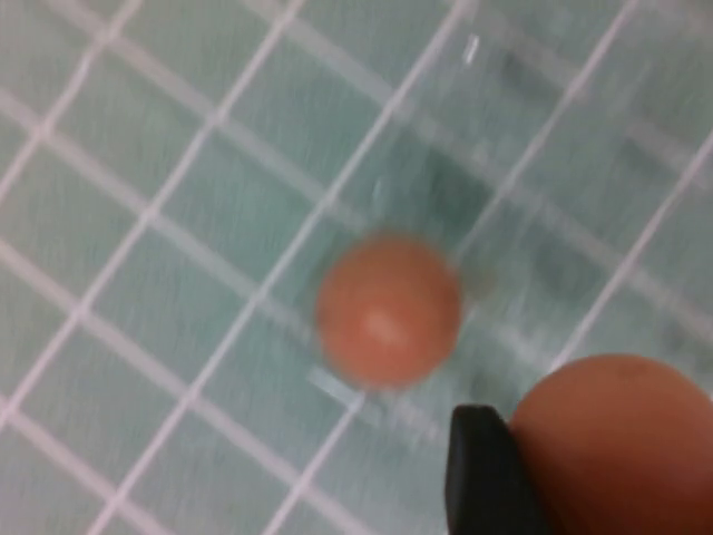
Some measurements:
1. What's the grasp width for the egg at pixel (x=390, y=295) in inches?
1.8 in
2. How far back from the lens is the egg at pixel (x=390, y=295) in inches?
7.1 in
